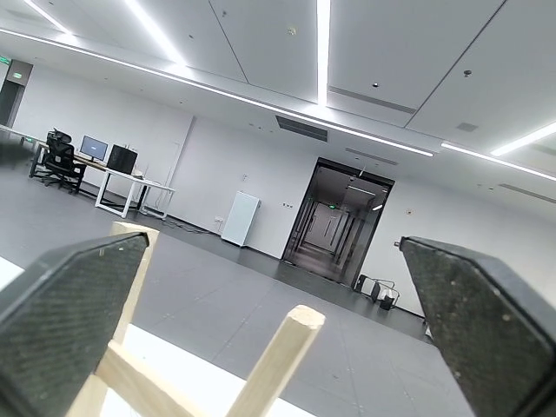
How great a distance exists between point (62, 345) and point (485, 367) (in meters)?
0.09

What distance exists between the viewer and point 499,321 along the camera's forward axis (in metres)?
0.05

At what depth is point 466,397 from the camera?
0.211 feet

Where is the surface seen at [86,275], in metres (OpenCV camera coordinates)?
(-0.046, 0.013, 0.064)

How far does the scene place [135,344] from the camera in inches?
17.22

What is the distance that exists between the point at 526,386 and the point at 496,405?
11 millimetres

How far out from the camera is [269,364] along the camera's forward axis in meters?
0.15

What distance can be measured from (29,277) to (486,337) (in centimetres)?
9.7

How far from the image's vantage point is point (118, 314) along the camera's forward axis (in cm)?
8.3

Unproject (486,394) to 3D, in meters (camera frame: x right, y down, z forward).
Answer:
(0.047, 0.038, 0.058)

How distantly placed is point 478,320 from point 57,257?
0.10 metres

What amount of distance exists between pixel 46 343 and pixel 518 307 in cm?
9.4

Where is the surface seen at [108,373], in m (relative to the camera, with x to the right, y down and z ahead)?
(-0.127, 0.113, 0.199)

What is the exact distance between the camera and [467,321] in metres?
0.06

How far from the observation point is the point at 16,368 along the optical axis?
46mm

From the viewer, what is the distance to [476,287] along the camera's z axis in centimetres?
6.0

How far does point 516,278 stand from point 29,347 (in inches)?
3.89

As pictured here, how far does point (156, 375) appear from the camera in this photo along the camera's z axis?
0.640 feet
